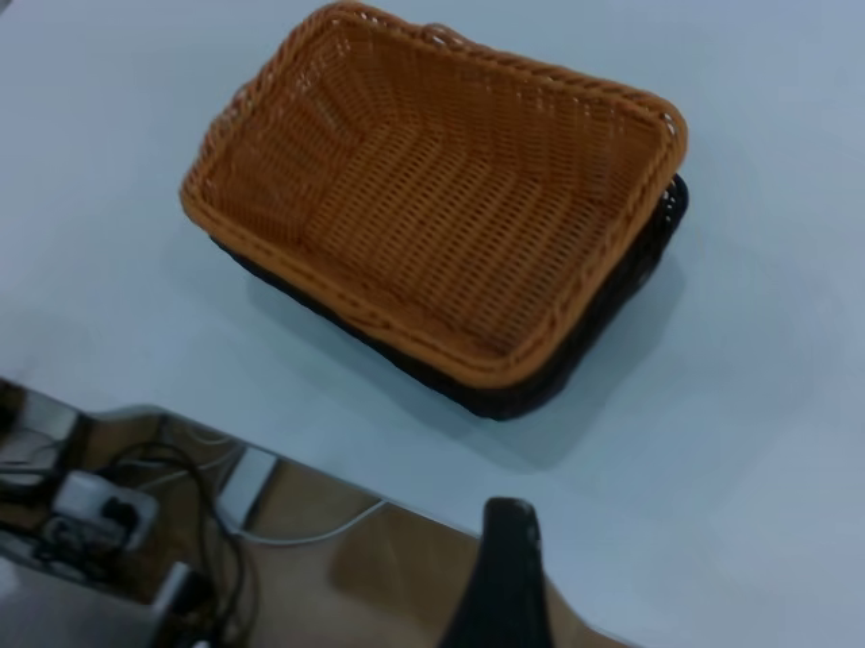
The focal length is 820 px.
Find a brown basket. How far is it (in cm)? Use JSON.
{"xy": [448, 203], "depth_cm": 58.8}
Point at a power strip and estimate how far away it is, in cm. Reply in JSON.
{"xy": [93, 520], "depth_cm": 142.7}
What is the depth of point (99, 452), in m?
1.58
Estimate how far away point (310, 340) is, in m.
0.63
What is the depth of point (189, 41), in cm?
80.3
